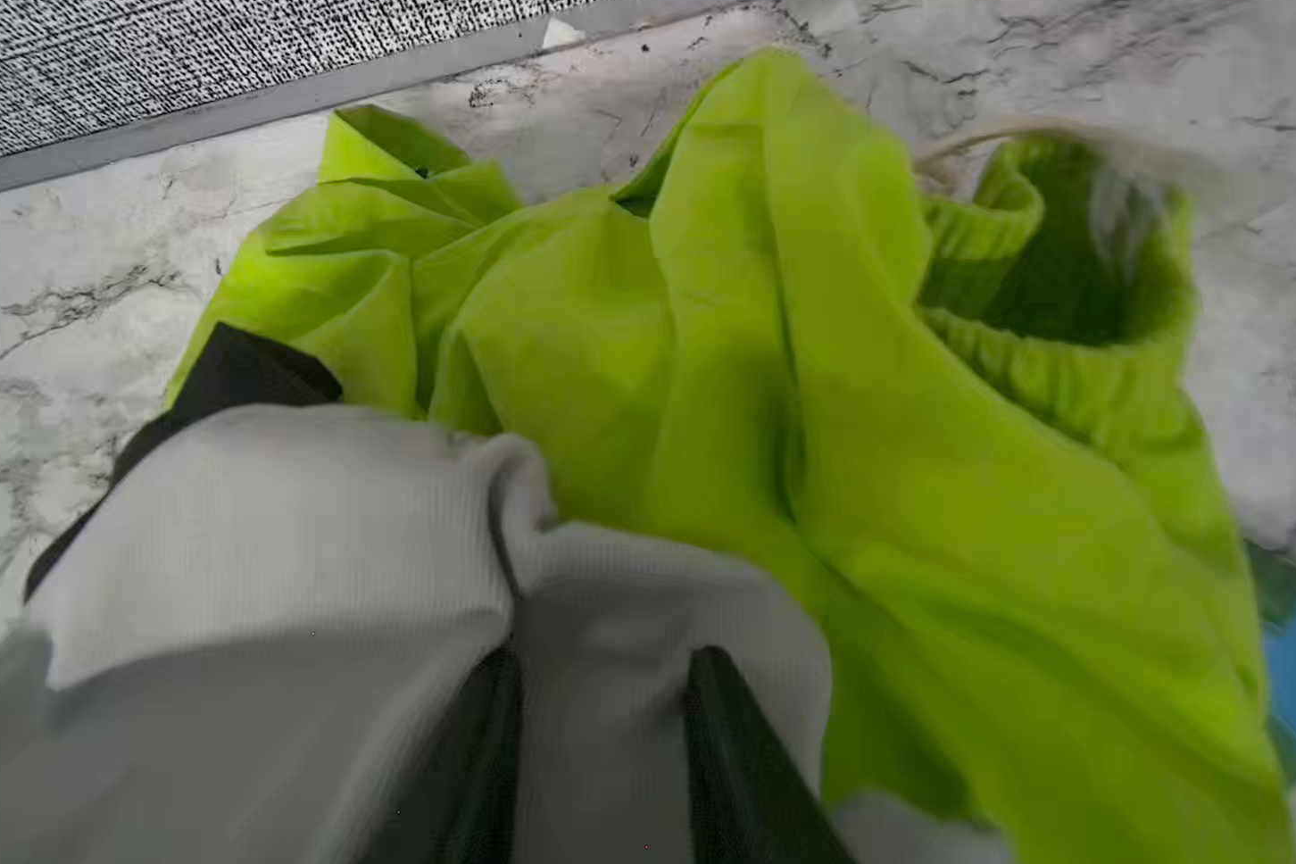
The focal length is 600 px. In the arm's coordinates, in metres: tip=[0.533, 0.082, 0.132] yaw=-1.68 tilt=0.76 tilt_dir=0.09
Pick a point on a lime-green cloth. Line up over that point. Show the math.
Lime-green cloth: pixel (757, 273)
Where the gripper would land: (662, 597)
Gap right in the picture ~ 0.029 m
Gap up in the picture ~ 0.065 m
Picture right, in the arm's axes = (cos(yaw), sin(yaw)) = (cos(-1.68), sin(-1.68)) = (-0.109, -0.994)
Picture up, in the arm's axes = (-sin(yaw), cos(yaw)) = (0.994, -0.109)
Move = gap right * picture right + gap up * picture up = 0.029 * (-0.109, -0.994) + 0.065 * (0.994, -0.109) = (0.061, -0.036) m
Target = tip + move = (0.533, 0.082) + (0.061, -0.036) = (0.594, 0.046) m
Distance to move = sqrt(0.061**2 + (-0.036)**2) = 0.071 m
Lined up before the move (within 0.02 m)? 0.071 >= 0.02, so no
